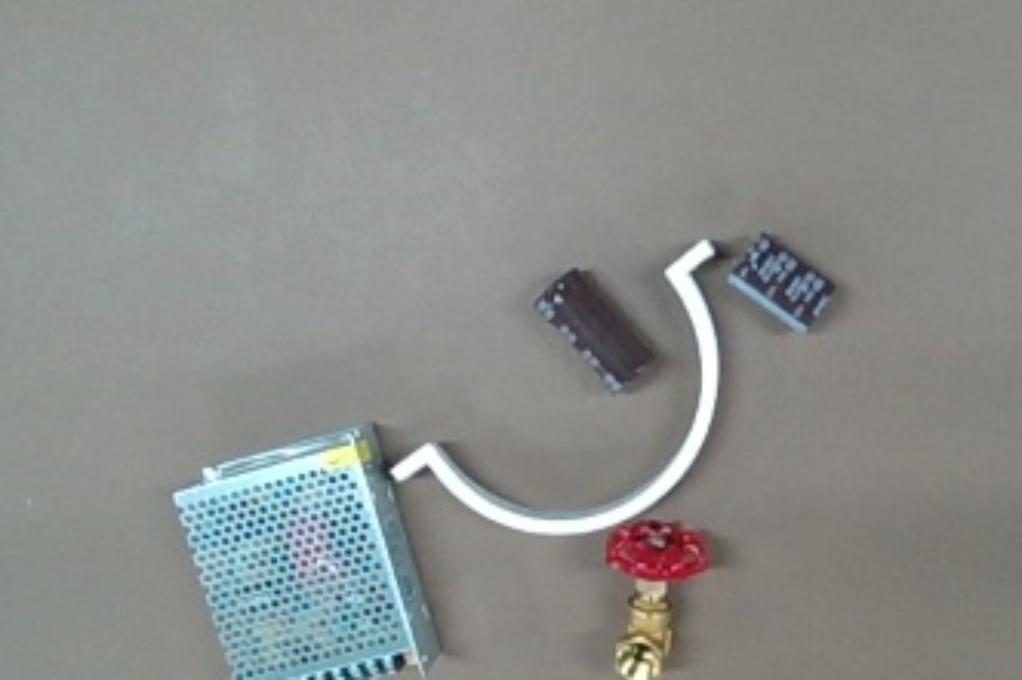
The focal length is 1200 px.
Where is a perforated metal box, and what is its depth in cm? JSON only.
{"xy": [303, 555], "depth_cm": 59.7}
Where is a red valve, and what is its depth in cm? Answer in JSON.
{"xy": [644, 549], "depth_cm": 58.9}
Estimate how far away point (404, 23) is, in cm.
60.1
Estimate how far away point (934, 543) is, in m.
0.612
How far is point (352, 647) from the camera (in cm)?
60.4
